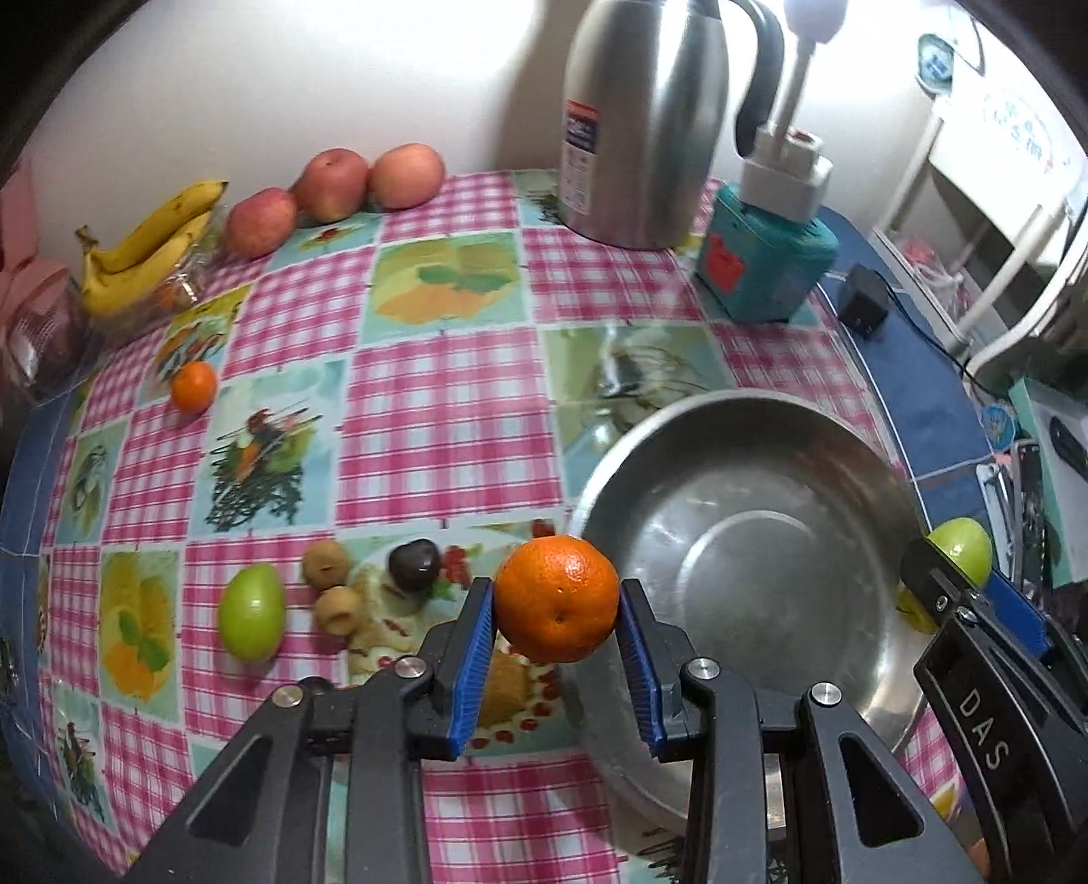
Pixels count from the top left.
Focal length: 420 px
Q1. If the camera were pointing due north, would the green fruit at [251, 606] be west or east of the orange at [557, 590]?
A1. West

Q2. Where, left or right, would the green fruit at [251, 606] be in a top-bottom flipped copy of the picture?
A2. Left

